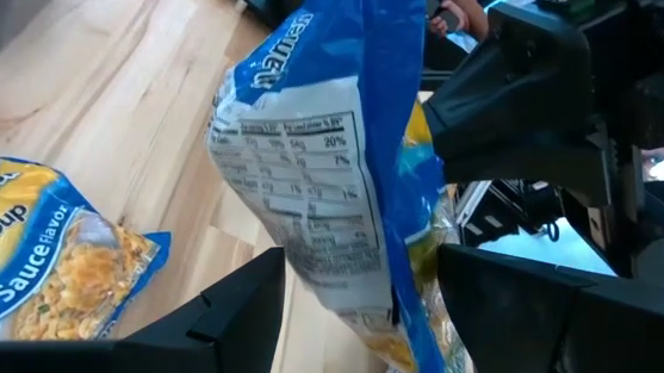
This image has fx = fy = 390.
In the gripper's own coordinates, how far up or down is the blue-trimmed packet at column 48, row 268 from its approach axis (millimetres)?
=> Move 47 mm down.
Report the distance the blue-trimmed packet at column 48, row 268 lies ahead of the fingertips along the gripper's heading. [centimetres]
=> About 7.6 cm along the axis.
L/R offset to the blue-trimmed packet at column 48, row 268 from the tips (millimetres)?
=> It's 153 mm left.
